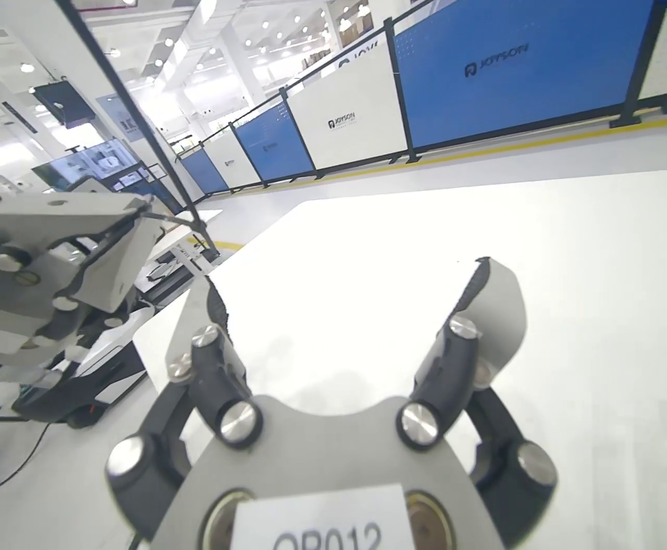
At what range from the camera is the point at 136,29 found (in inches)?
169.55

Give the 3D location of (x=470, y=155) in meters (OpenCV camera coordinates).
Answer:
(1.095, -0.880, 1.945)

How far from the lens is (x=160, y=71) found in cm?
471.4

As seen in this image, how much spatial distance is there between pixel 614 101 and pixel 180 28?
6857mm

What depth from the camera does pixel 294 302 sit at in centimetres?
39.0

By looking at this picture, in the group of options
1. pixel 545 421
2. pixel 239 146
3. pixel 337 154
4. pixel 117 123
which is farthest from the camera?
pixel 117 123

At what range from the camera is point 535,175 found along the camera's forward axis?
145.7 cm

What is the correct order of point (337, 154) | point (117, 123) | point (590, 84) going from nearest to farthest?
point (590, 84) < point (337, 154) < point (117, 123)

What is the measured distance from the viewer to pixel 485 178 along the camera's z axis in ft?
5.391

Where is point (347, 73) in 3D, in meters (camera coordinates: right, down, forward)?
(0.090, -1.800, 2.230)

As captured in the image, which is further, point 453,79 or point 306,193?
point 306,193

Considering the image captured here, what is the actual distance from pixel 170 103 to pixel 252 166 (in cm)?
294.4

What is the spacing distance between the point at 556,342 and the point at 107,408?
2.160 m

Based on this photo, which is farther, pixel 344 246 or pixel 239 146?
pixel 239 146

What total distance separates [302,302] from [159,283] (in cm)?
228.0

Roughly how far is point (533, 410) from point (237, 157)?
14.943 feet

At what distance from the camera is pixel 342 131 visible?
265.2cm

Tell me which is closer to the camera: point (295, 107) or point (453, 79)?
point (453, 79)

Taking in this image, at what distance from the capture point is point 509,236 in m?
0.328

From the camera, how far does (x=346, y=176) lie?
107.35 inches

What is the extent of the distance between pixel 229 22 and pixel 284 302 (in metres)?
6.276

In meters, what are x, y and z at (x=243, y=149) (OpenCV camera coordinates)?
(-1.507, -1.813, 3.720)

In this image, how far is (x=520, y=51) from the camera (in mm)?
1558
